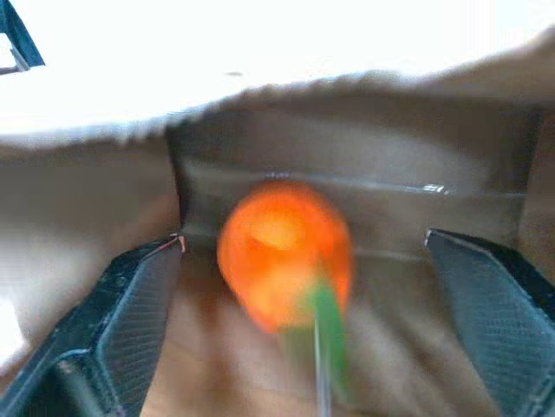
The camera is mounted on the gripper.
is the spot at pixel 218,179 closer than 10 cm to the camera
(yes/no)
no
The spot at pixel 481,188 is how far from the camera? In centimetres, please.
14.9 cm
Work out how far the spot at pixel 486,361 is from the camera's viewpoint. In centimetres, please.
7.5 cm
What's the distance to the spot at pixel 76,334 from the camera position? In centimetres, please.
6.0 cm
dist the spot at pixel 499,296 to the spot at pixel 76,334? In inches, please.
3.4 in
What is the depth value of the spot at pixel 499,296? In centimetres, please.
7.3 cm
